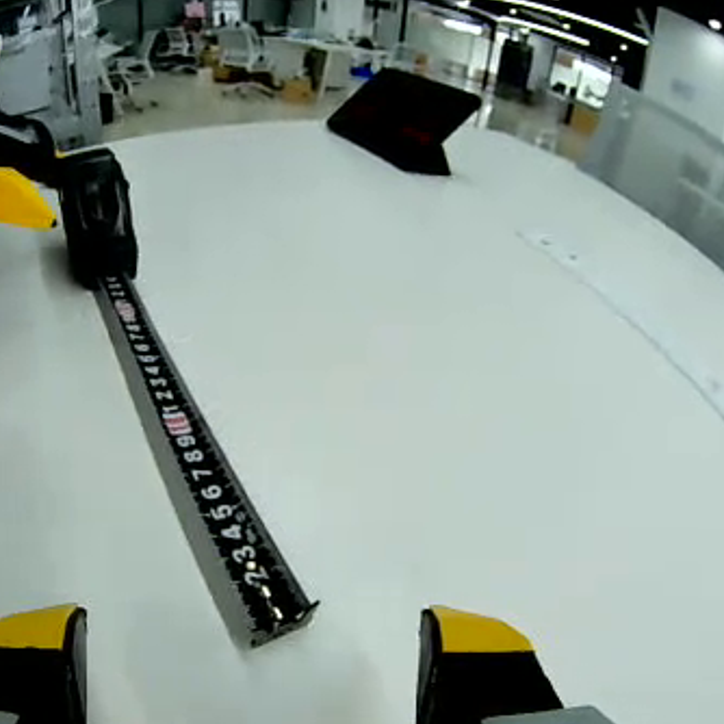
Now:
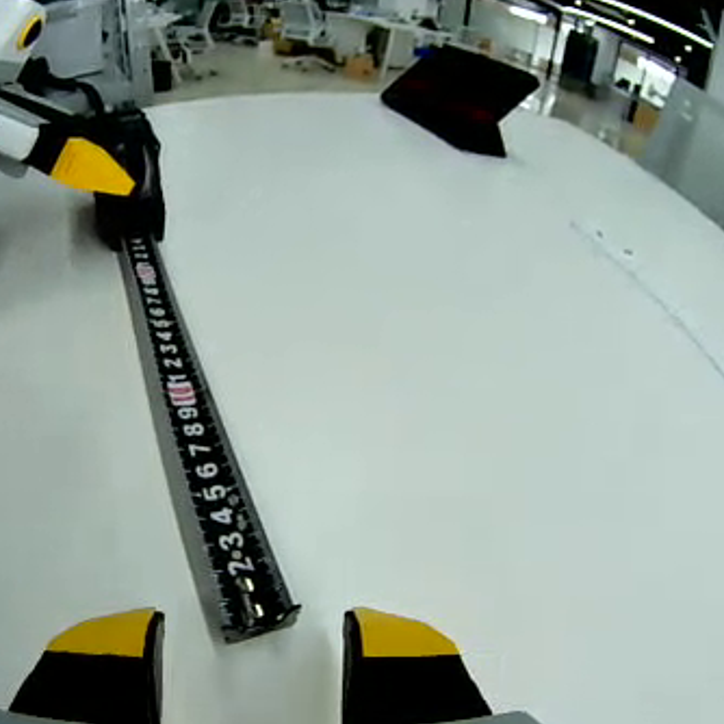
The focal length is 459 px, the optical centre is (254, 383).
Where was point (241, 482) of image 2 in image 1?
[246, 500]
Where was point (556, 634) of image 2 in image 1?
[545, 606]
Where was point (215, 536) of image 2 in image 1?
[229, 550]
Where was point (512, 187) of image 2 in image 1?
[460, 204]
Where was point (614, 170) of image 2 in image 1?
[556, 178]
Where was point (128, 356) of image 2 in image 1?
[119, 391]
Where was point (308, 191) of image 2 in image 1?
[269, 222]
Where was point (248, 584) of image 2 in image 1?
[265, 590]
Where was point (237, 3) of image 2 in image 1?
[176, 31]
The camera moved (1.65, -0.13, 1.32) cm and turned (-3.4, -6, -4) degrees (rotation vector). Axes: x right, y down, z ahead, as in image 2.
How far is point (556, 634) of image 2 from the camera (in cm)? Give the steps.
Same point in image 1: (545, 606)
Lens distortion: too large to triangulate
Depth: about 12.7 cm
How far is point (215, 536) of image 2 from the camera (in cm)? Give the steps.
Same point in image 1: (229, 550)
Lens distortion: too large to triangulate
Depth: about 15.1 cm
